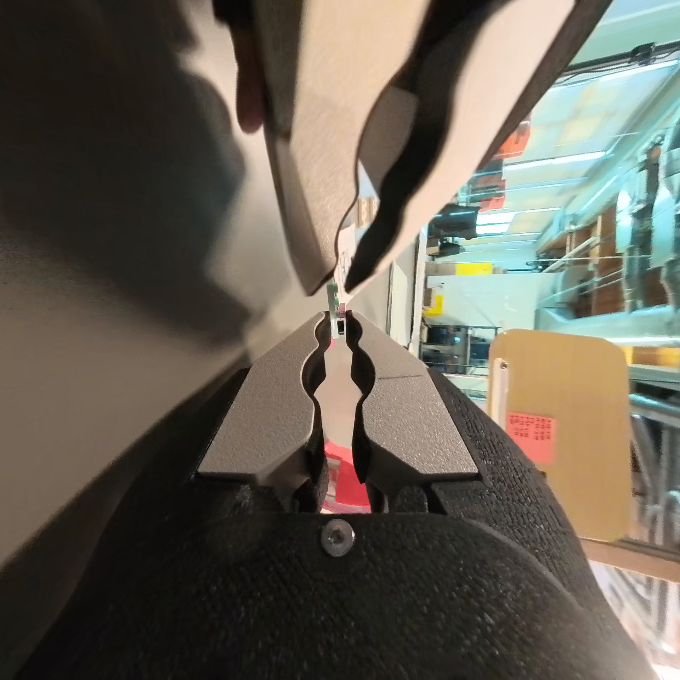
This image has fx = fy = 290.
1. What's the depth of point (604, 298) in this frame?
4598 millimeters.
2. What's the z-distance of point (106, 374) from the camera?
71 millimeters.
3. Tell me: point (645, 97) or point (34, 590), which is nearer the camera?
Point (34, 590).
